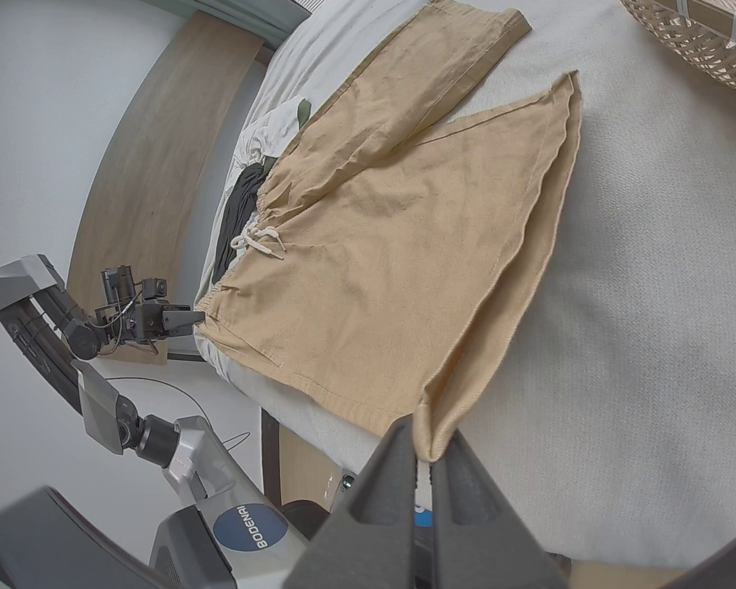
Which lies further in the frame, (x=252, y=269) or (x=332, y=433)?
(x=252, y=269)

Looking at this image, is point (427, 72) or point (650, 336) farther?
point (427, 72)

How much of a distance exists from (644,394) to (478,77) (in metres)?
0.304

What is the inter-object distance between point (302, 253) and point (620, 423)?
0.342 m

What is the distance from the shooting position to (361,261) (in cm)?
26.0

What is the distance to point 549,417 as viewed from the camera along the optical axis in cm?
14.4

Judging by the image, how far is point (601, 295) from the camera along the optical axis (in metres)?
0.127

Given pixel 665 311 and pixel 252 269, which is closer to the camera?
pixel 665 311

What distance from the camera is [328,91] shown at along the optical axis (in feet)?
1.539

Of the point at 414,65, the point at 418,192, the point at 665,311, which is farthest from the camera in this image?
the point at 414,65

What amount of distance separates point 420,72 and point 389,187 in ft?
0.550

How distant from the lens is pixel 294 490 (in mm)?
1174

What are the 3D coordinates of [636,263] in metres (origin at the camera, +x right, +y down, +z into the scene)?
(0.156, -0.016, 0.111)

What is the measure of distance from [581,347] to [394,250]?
0.538 ft

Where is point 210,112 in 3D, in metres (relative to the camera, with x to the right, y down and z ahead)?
(-0.687, -0.725, 0.934)

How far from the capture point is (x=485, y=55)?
191 millimetres

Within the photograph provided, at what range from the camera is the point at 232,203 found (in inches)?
24.55

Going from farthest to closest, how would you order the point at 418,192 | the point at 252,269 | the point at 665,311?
1. the point at 252,269
2. the point at 418,192
3. the point at 665,311

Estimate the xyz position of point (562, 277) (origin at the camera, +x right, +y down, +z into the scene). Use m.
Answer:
(0.125, -0.010, 0.147)

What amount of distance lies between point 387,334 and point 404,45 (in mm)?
393

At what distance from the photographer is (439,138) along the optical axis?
0.227 meters

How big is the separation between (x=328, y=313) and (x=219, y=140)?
1152 millimetres

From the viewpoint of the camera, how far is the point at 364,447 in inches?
10.68
